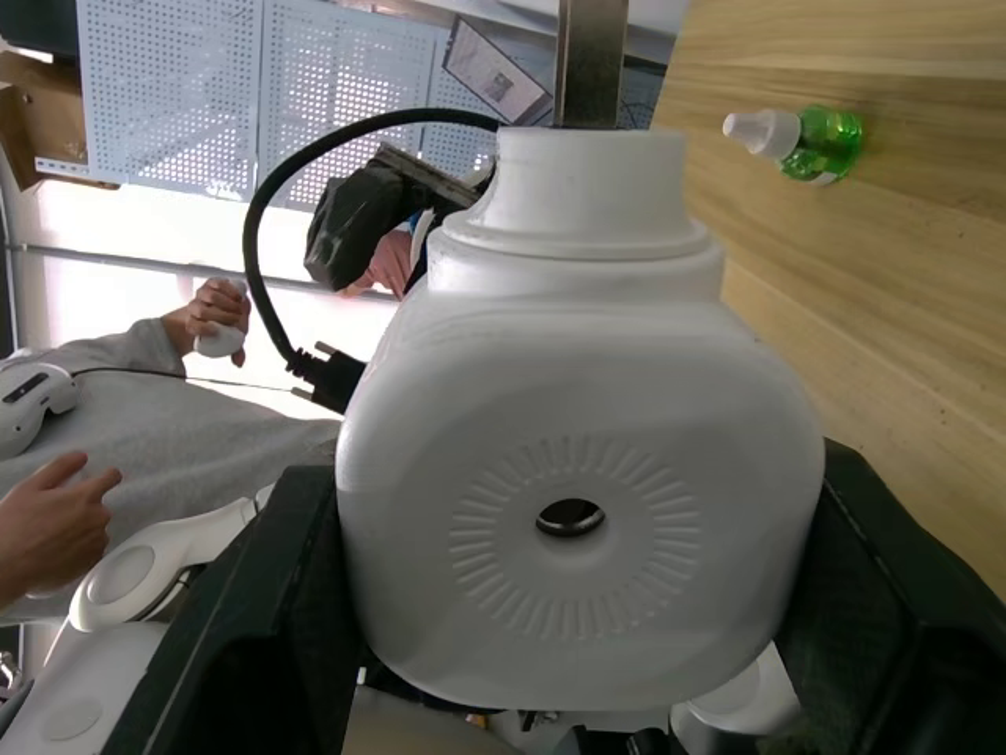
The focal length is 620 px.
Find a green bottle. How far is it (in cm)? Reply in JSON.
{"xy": [815, 145], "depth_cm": 36.9}
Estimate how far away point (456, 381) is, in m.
0.064
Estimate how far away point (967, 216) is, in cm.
29.5
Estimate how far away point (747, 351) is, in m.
0.066
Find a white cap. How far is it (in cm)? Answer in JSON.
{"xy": [771, 132], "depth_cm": 36.5}
